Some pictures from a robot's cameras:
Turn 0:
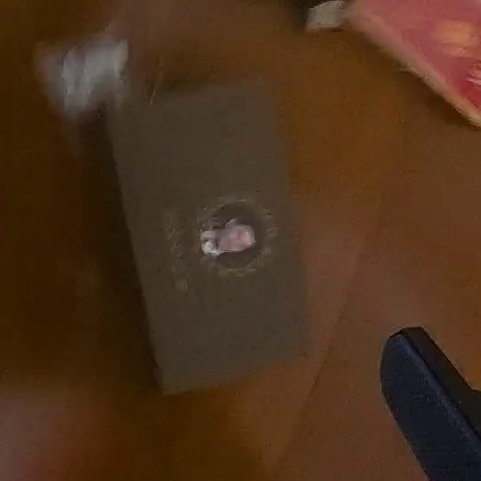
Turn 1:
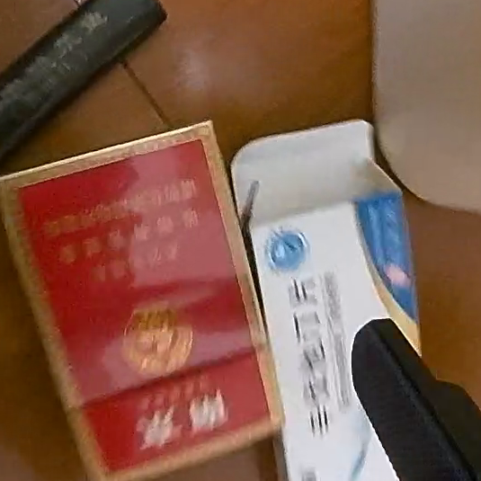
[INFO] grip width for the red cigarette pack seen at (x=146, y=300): 64 millimeters
